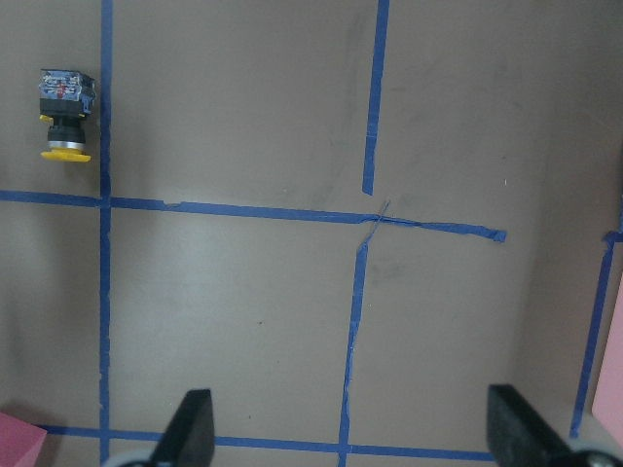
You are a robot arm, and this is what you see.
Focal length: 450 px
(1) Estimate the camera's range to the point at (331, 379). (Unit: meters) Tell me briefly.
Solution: Relative to the camera, the point at (331, 379) sits at a depth of 0.450 meters.
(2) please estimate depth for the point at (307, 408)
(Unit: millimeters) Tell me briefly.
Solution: Seen from the camera, the point at (307, 408) lies at a depth of 455 millimeters.
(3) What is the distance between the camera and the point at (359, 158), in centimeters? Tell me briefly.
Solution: From the viewpoint of this photo, the point at (359, 158) is 41.6 centimeters away.
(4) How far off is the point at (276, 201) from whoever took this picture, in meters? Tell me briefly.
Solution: The point at (276, 201) sits 0.422 meters from the camera.
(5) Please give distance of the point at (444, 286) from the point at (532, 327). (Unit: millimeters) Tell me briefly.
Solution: The point at (532, 327) lies at a distance from the point at (444, 286) of about 99 millimeters.
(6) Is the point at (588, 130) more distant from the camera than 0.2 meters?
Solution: Yes
